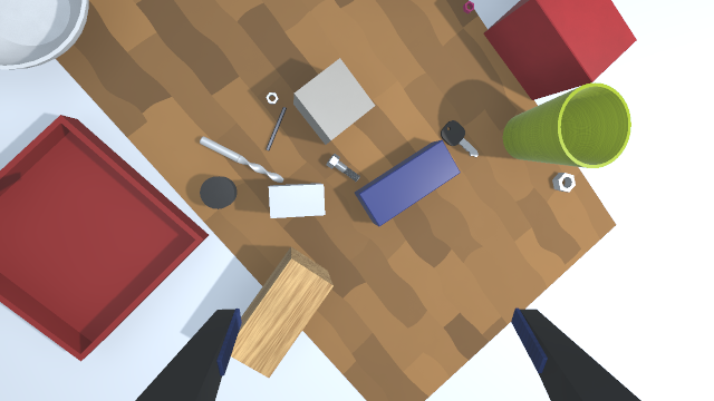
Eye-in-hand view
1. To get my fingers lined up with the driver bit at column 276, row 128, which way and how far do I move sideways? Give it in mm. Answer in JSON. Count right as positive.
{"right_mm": -76}
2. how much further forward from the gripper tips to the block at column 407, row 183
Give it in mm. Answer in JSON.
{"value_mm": 244}
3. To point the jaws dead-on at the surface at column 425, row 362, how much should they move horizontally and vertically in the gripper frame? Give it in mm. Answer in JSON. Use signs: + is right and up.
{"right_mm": 74, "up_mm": -268}
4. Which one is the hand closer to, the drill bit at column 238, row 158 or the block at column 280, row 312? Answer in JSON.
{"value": "block"}
